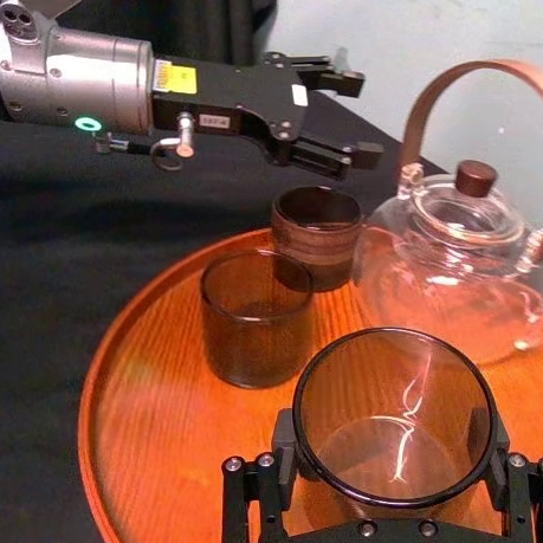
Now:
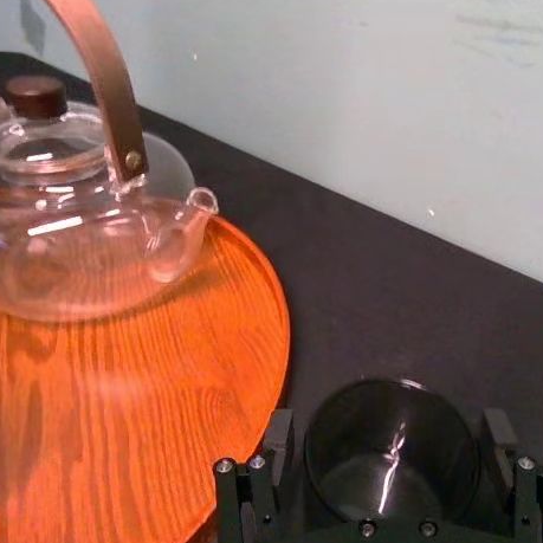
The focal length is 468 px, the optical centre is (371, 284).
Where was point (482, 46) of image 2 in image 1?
out of view
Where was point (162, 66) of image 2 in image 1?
[465, 127]
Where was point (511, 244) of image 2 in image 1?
out of view
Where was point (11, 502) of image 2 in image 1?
hidden
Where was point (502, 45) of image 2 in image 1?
out of view
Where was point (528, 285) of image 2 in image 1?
out of view
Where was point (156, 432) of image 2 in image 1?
hidden
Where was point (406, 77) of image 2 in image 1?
out of view
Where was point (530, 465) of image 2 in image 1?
on the gripper
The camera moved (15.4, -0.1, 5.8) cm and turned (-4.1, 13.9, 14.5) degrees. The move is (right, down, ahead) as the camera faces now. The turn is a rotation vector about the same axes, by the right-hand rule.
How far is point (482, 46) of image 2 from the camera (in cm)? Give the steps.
Same point in image 1: out of view, so can't triangulate
Depth ≈ 31.4 cm
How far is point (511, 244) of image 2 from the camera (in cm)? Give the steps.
Same point in image 1: out of view, so can't triangulate
Depth ≈ 37.5 cm
